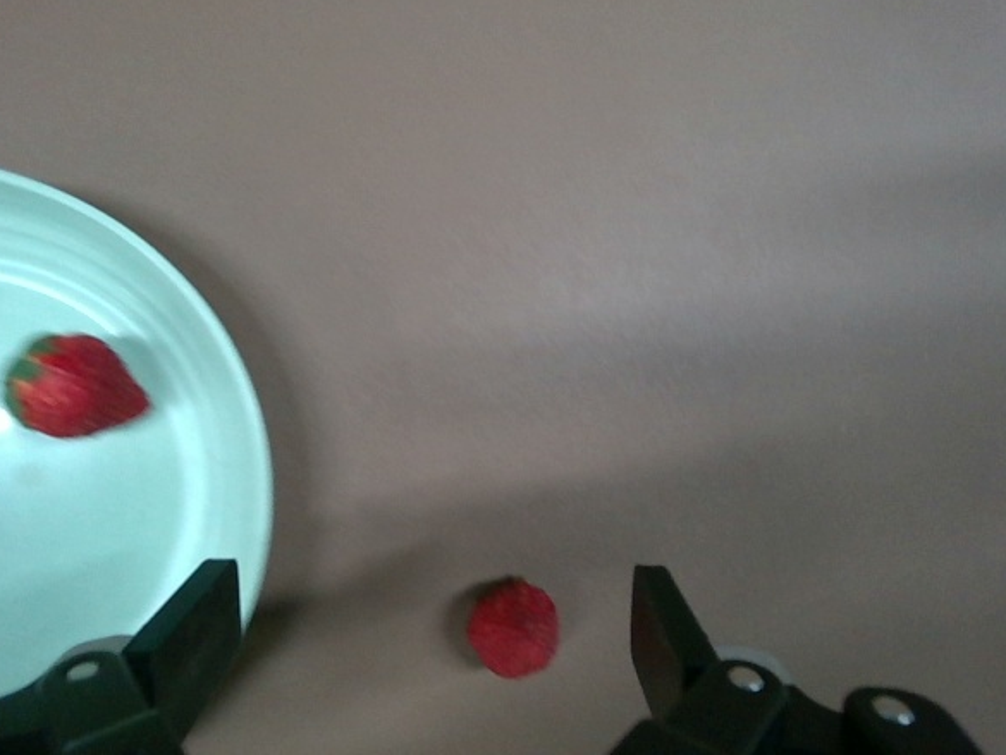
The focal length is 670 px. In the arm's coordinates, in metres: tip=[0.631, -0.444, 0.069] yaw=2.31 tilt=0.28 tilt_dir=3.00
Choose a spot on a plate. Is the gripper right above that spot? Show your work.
Plate: at (57, 540)
Going straight down, the gripper lands at: (405, 545)
Error right in the picture: about -0.109 m
Error up in the picture: about 0.008 m
Picture right, in the arm's axes = (cos(yaw), sin(yaw)) = (cos(2.31), sin(2.31)) = (-0.674, 0.739)
Picture up, in the arm's axes = (-sin(yaw), cos(yaw)) = (-0.739, -0.674)
Move = error right * picture right + error up * picture up = -0.109 * (-0.674, 0.739) + 0.008 * (-0.739, -0.674) = (0.068, -0.086) m
Target = tip + move = (0.631, -0.444) + (0.068, -0.086) = (0.699, -0.530) m
Distance to move = sqrt(0.068^2 + (-0.086)^2) = 0.110 m
Lined up (within 0.02 m)? 0.110 >= 0.02, so no
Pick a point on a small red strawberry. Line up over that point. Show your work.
Small red strawberry: at (69, 386)
Going straight down, the gripper lands at: (405, 545)
Error right in the picture: about -0.097 m
Error up in the picture: about 0.055 m
Picture right, in the arm's axes = (cos(yaw), sin(yaw)) = (cos(2.31), sin(2.31)) = (-0.674, 0.739)
Picture up, in the arm's axes = (-sin(yaw), cos(yaw)) = (-0.739, -0.674)
Move = error right * picture right + error up * picture up = -0.097 * (-0.674, 0.739) + 0.055 * (-0.739, -0.674) = (0.025, -0.109) m
Target = tip + move = (0.631, -0.444) + (0.025, -0.109) = (0.656, -0.553) m
Distance to move = sqrt(0.025^2 + (-0.109)^2) = 0.112 m
Lined up to begin with (within 0.02 m)? 0.112 >= 0.02, so no
